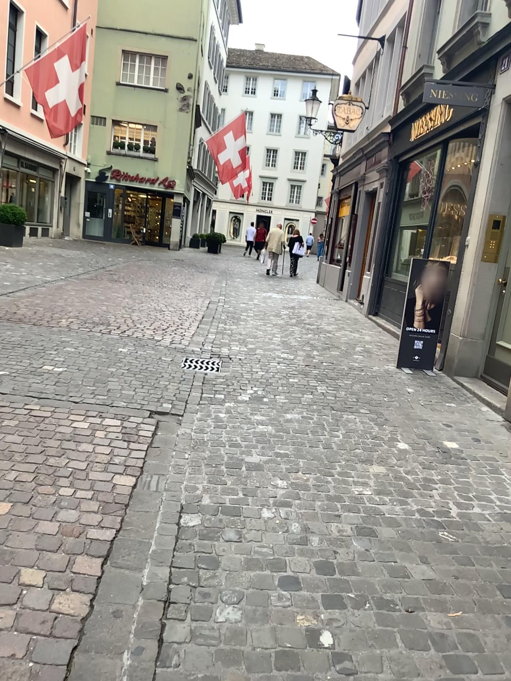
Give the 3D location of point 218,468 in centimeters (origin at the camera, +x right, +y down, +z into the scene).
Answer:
(-21, 77, 321)

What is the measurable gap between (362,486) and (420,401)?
1.87 meters

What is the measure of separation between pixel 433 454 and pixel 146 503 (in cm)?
198

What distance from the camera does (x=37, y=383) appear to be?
4.16 m

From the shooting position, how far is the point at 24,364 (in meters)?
4.50

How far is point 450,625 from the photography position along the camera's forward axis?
6.76 feet

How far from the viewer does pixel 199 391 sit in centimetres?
459

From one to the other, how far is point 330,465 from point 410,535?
31.0 inches

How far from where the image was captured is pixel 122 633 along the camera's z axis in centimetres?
186

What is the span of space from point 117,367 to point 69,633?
3184 mm

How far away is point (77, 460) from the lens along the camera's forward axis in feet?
10.0

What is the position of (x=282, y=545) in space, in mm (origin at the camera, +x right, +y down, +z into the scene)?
(121, 935, 2492)

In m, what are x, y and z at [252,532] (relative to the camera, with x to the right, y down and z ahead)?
(-0.01, 0.91, 2.58)

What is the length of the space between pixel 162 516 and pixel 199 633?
783 mm

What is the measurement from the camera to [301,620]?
2.01 meters

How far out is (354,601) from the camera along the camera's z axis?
2143 millimetres

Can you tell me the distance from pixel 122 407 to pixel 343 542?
199 centimetres

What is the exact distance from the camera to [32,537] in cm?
229
